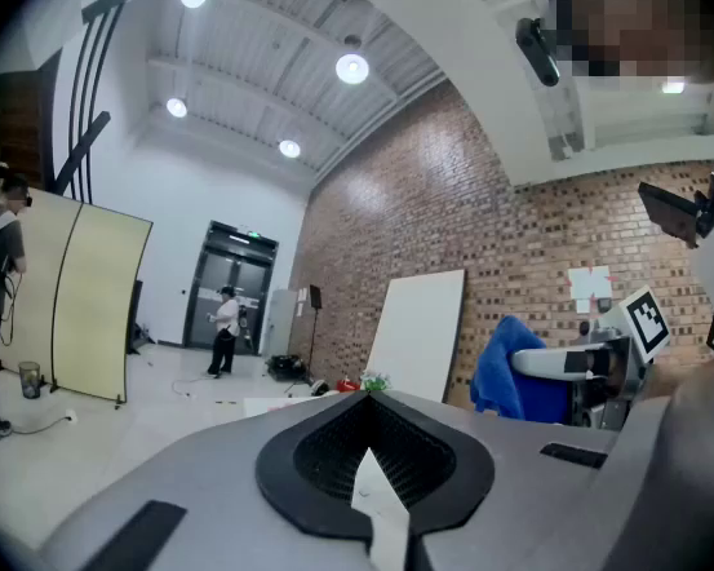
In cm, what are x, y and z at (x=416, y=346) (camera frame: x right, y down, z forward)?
(51.3, 53.0, 160.1)

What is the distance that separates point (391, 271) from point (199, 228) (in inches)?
188.47

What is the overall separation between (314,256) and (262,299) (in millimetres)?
2009

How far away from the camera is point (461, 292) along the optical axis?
149.9cm

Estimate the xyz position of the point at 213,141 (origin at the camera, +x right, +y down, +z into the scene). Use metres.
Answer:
(-3.931, -3.987, 4.086)

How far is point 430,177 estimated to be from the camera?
2203 millimetres

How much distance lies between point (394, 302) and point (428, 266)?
51.7cm

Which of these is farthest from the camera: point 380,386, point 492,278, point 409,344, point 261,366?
point 261,366

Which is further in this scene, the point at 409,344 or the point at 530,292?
the point at 409,344

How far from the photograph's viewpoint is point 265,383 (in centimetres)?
293.9

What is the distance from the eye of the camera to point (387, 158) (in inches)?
120.26

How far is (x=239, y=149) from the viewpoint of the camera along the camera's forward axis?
14.910 feet

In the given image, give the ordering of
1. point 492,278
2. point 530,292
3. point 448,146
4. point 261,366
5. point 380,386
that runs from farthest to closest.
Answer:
point 261,366, point 448,146, point 492,278, point 530,292, point 380,386

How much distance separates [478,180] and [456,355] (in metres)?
1.734

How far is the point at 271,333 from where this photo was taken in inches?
168.55

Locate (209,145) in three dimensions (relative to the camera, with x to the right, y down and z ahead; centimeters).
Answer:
(-400.0, -384.8, 404.8)

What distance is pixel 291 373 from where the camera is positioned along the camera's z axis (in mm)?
3383

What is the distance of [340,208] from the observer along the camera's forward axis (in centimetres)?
396.4

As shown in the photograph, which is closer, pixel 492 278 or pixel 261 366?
pixel 492 278

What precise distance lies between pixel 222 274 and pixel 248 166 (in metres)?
3.124

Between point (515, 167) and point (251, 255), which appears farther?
point (251, 255)

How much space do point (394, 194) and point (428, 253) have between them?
4.004 ft

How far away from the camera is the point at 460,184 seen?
184.5 cm
